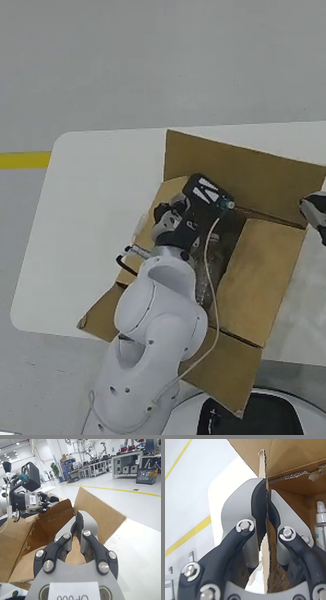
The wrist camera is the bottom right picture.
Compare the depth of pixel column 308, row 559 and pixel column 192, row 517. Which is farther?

pixel column 192, row 517

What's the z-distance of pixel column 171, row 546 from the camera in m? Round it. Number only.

2.5

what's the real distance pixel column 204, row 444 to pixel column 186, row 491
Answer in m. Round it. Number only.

0.7

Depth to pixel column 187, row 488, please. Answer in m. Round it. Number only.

2.3

